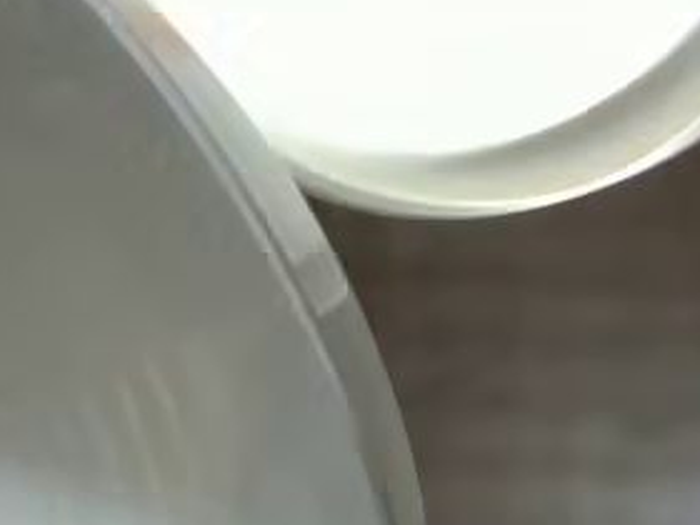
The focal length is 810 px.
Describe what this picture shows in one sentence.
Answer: A large grey round object with a rim sits at the left, touching or overlapping a bright white round object at the top right, over a dark brown surface.
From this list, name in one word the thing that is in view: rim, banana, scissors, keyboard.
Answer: Rim
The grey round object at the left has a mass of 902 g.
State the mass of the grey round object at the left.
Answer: 902 g
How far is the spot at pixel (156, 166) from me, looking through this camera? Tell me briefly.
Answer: Roughly 11.2 cm.
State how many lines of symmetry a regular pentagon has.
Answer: A regular pentagon has five lines of symmetry.
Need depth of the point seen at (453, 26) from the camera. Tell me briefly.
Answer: About 21.0 cm from the camera.
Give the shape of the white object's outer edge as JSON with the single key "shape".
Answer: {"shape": "curved"}
